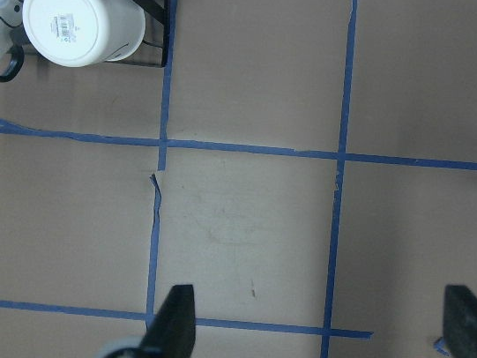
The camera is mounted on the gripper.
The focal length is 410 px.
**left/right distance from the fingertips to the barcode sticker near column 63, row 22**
Left by 22.8 centimetres

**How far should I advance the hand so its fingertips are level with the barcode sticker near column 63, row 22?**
25.1 centimetres

